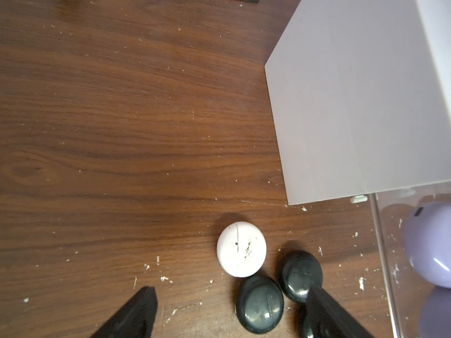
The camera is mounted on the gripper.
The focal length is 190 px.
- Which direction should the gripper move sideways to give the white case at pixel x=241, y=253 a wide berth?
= left
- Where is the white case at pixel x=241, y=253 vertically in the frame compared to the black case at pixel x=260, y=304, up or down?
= up
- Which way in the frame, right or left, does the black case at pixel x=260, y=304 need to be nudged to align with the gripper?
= left
